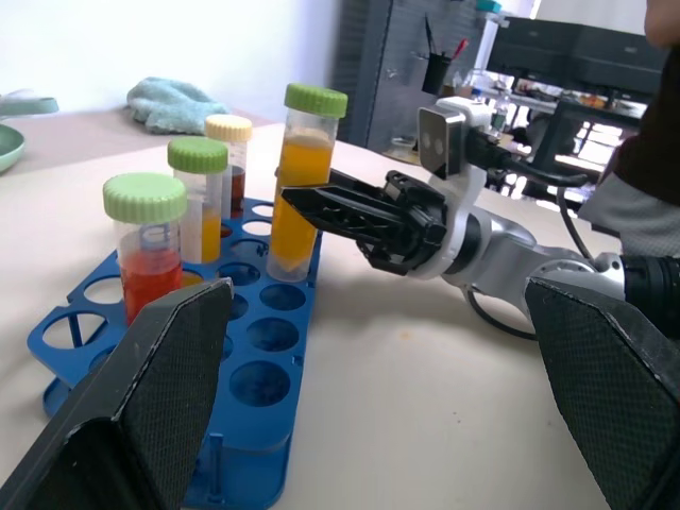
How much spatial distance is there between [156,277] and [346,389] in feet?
0.421

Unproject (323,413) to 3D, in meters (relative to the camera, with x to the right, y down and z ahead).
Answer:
(-0.010, 0.088, 0.234)

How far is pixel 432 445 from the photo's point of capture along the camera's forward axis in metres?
0.228

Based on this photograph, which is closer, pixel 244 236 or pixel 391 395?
pixel 391 395

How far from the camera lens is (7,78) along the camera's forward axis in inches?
21.43

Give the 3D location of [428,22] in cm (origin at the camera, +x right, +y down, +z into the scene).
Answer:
(24.7, -66.2, 116.3)

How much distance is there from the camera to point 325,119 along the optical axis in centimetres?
23.3

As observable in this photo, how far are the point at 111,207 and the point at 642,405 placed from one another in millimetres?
186

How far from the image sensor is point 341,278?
356mm

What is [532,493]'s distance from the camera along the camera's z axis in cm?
21.2

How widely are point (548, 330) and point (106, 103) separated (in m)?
0.785

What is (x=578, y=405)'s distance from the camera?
80 millimetres

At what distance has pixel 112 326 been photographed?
0.207 meters

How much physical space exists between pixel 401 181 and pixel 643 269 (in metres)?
0.175

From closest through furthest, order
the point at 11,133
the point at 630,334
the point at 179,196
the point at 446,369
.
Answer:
the point at 630,334 < the point at 179,196 < the point at 446,369 < the point at 11,133

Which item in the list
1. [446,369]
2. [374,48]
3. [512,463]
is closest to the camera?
[512,463]

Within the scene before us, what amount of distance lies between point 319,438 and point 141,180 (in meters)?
0.156

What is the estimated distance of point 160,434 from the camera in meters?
0.065

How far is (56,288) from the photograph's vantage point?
28.4cm

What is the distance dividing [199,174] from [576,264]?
0.253 m

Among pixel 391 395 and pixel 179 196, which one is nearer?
pixel 179 196

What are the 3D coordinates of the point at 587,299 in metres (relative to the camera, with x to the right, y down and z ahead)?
(0.047, 0.008, 0.079)

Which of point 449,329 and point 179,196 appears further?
point 449,329
